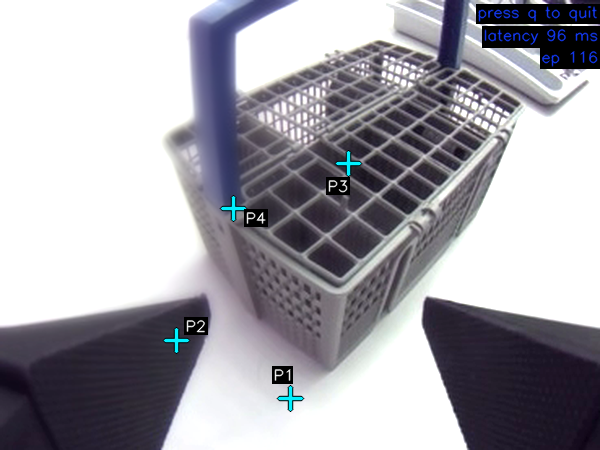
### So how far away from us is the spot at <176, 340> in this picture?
91 mm

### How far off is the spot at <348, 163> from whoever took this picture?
192 mm

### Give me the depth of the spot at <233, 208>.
167 mm

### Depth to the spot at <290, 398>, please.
224 mm

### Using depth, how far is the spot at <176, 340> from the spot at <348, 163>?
133 mm

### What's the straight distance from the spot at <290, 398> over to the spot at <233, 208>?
137 mm

